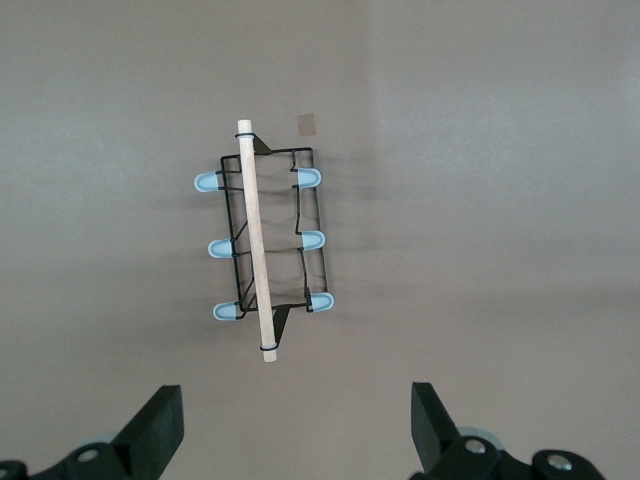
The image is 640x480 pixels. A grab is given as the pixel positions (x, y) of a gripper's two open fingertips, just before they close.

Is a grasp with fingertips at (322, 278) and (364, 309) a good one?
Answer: No

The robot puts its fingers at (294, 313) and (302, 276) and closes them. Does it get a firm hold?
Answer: No

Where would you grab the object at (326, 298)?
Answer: [[318, 283], [321, 312]]

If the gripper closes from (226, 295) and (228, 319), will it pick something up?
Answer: Yes

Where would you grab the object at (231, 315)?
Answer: [[226, 294], [229, 321]]

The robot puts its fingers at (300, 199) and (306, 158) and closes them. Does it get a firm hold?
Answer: Yes

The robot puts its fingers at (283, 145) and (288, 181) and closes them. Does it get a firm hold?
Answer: No

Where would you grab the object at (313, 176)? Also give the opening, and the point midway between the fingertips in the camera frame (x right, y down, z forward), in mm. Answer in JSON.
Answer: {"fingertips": [[309, 161], [309, 197]], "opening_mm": 41, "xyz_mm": [-16, -73, 439]}

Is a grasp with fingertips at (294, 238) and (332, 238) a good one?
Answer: Yes

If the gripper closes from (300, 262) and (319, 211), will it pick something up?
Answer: Yes

